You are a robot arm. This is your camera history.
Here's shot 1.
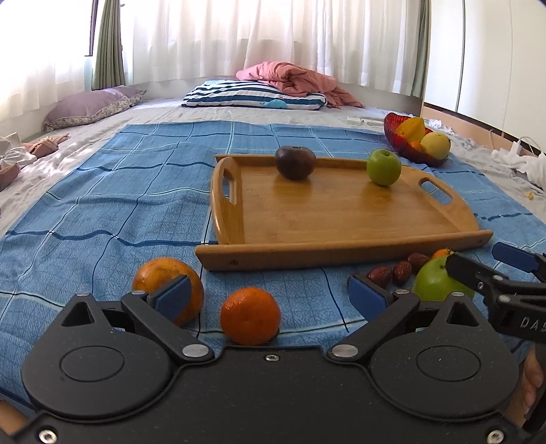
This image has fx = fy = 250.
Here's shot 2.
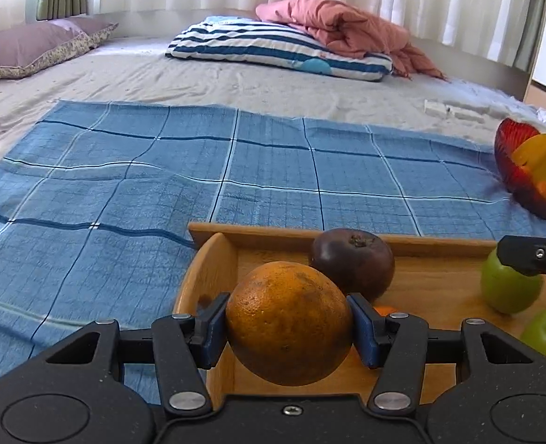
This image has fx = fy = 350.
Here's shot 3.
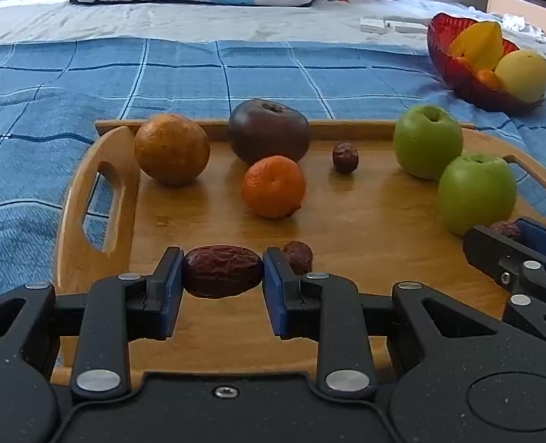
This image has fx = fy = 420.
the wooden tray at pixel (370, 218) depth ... 294 millimetres.
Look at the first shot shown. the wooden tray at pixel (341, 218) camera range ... 302 millimetres.
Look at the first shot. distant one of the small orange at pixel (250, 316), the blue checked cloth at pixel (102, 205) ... The blue checked cloth.
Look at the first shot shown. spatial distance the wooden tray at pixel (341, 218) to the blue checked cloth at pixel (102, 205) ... 320 millimetres.
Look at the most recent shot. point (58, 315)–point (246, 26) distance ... 800 millimetres.
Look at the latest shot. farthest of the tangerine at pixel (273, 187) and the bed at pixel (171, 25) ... The bed.
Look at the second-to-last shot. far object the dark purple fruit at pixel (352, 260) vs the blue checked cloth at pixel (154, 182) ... The blue checked cloth.
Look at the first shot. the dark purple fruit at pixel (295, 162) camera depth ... 367 millimetres.
